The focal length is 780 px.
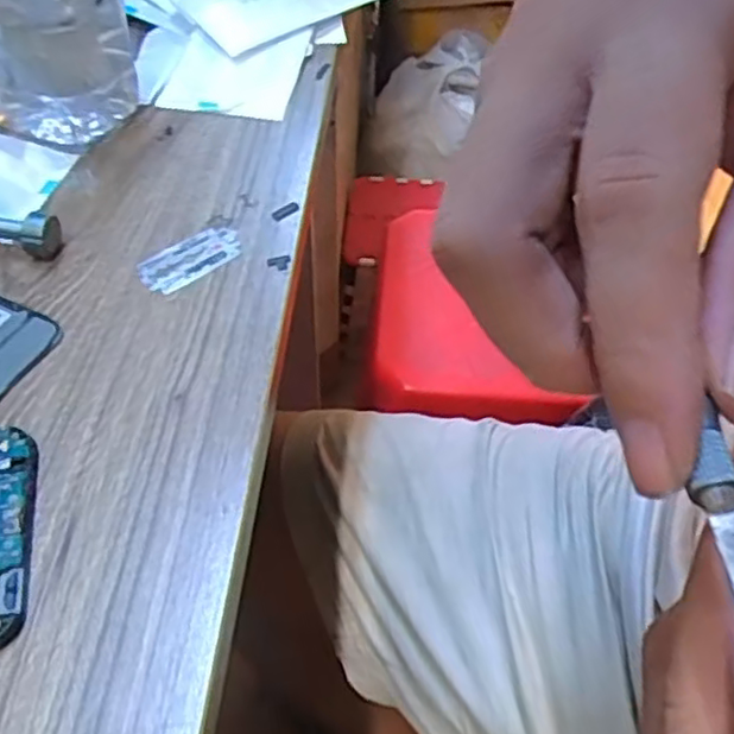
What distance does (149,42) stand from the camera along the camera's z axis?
0.419 metres

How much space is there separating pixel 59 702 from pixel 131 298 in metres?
0.149

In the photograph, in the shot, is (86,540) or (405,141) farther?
(405,141)

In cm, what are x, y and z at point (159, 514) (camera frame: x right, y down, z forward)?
(-6.3, 4.5, 23.9)

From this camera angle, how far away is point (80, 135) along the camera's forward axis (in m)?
0.357

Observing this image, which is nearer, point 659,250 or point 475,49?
point 659,250

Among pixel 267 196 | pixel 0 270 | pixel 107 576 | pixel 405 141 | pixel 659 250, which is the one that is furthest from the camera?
pixel 405 141

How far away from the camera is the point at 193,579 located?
22.6 centimetres

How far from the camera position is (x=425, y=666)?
411mm

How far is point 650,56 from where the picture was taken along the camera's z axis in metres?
0.141

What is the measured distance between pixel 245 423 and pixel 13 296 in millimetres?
110

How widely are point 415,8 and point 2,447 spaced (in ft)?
4.400

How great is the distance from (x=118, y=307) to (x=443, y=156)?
111.9 centimetres

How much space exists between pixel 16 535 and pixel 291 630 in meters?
0.460

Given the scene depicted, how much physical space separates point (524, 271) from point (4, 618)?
0.166 m

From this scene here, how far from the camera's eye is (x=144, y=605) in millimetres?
221

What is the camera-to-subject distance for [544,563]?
0.409 m

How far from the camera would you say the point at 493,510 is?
1.430ft

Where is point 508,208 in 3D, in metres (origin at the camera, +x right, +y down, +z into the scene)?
(0.028, -0.031, 0.153)

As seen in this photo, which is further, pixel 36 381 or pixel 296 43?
pixel 296 43

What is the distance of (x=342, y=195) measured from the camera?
3.831 ft

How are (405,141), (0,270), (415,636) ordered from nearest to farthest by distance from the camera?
(0,270), (415,636), (405,141)

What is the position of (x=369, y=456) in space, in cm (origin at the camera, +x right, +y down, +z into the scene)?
(0.2, 5.5, 47.9)
